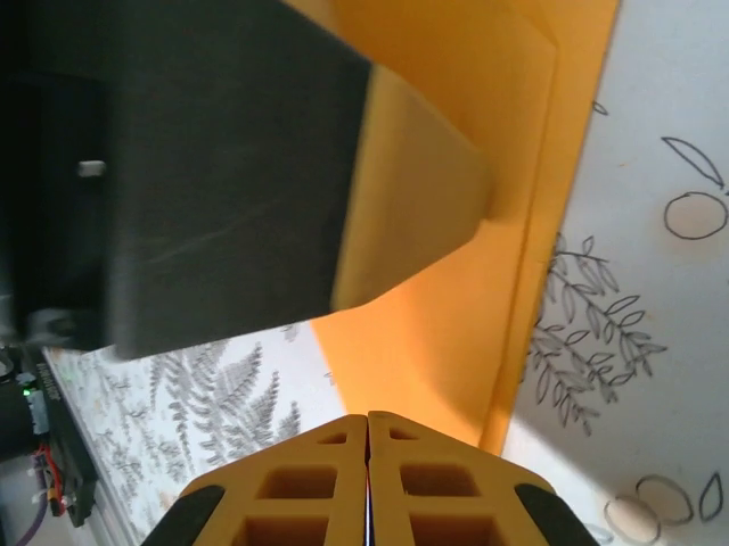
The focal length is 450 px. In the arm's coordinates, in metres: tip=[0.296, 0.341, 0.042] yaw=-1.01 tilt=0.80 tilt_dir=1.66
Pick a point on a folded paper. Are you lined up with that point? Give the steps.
Folded paper: pixel (457, 330)
Where the gripper would land if it went straight down: (437, 398)
Offset right in the picture ≈ 0.005 m
Offset up in the picture ≈ 0.018 m
Picture right, in the arm's axes = (cos(yaw), sin(yaw)) = (cos(-1.01), sin(-1.01)) = (0.532, -0.847)
Picture up, in the arm's axes = (-sin(yaw), cos(yaw)) = (0.847, 0.532)
Move = offset right * picture right + offset up * picture up = 0.005 * (0.532, -0.847) + 0.018 * (0.847, 0.532) = (0.018, 0.005) m
Goal = tip + move = (0.296, 0.341) + (0.018, 0.005) = (0.314, 0.346) m
Length of the move = sqrt(0.018^2 + 0.005^2) = 0.019 m
Lined up (within 0.02 m)? 0.019 < 0.02, so yes
